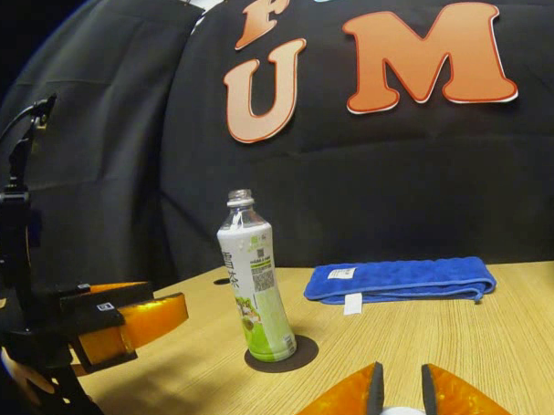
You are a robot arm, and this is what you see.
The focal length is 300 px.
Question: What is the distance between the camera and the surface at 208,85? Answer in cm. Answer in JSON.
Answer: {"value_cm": 105.4}

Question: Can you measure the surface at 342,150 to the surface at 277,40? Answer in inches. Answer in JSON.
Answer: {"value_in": 21.1}

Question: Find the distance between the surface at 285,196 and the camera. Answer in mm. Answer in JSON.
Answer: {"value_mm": 813}

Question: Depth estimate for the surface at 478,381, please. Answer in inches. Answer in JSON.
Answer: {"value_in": 7.0}

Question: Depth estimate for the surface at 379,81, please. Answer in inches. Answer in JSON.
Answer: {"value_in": 24.2}

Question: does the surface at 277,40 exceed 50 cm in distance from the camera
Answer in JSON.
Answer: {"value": true}

